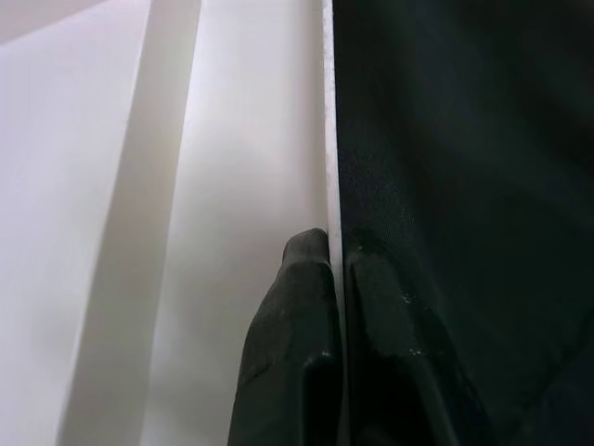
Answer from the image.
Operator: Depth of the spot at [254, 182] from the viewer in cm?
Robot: 14.9
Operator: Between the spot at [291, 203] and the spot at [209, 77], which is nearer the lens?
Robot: spot at [291, 203]
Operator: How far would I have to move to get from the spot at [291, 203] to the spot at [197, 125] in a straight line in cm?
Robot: 6.1
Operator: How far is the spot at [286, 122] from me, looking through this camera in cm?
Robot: 15.2
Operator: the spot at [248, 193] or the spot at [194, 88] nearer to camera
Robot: spot at [248, 193]
